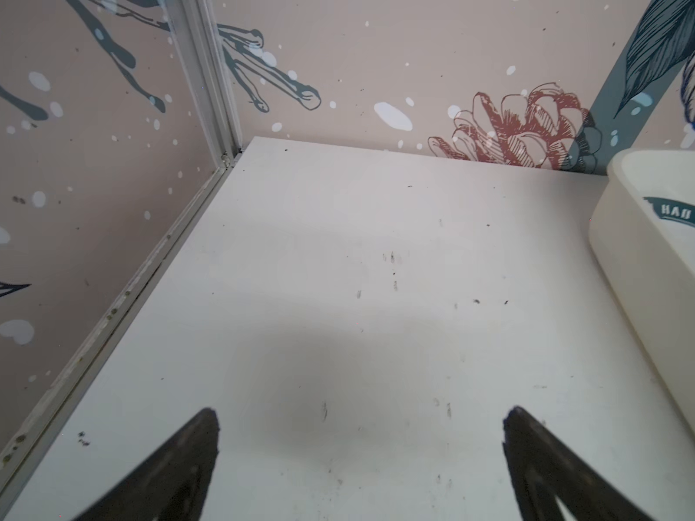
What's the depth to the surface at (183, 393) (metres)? Around 0.238 metres.
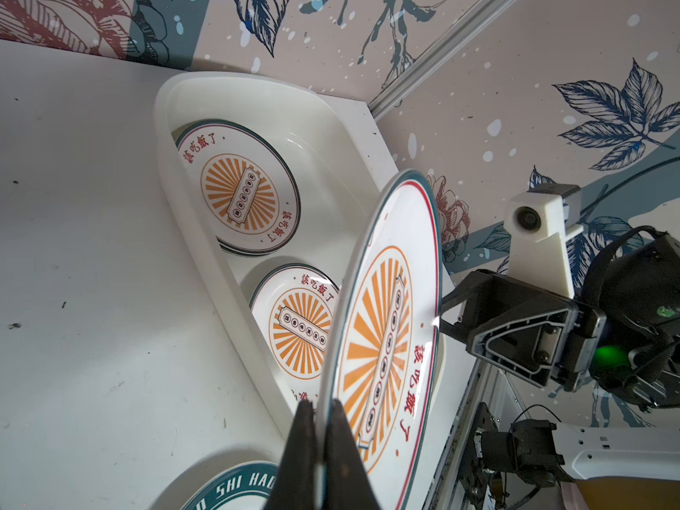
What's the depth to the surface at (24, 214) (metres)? Around 0.224 metres.
